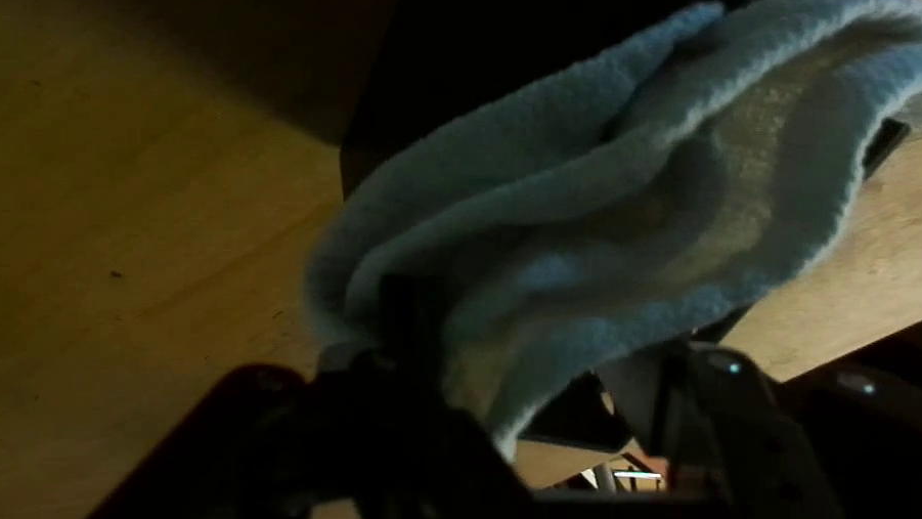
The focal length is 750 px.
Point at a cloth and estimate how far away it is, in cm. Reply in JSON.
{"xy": [637, 193], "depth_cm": 12.9}
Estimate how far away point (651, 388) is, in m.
0.138
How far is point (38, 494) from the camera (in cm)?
43.1
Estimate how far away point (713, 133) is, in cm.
12.3
